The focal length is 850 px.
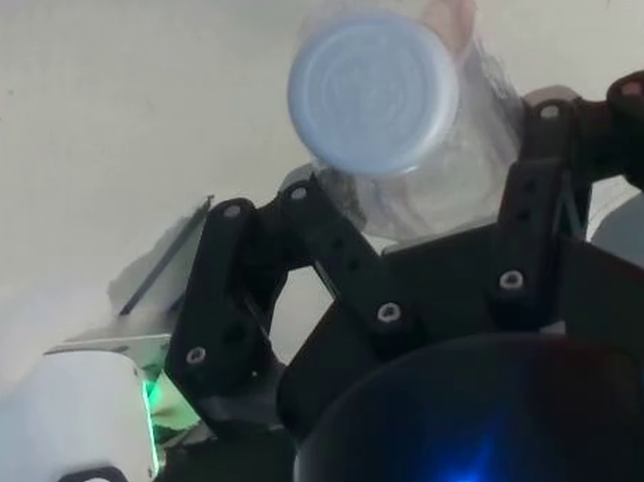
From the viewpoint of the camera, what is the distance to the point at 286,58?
432 millimetres

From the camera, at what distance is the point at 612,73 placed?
0.557m

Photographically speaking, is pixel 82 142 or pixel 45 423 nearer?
pixel 82 142

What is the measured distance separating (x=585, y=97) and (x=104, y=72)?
1.076 ft

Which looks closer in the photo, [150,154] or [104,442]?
[150,154]

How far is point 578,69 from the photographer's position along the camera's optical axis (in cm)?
53.7

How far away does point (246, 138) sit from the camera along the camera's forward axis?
48.3 cm

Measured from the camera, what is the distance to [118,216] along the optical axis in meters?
0.513

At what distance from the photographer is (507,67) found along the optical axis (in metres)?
0.509

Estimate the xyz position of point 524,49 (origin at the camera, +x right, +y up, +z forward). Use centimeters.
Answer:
(11.7, 11.1, 49.6)

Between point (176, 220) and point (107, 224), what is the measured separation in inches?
1.71

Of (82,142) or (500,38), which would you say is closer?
(82,142)

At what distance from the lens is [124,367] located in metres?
0.661

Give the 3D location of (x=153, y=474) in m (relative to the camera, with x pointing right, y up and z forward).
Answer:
(-0.130, -0.180, 0.665)

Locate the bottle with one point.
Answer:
(392, 108)

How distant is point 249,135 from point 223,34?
0.090 m

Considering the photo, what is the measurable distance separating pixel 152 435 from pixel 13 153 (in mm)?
319

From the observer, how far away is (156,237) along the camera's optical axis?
0.548 m
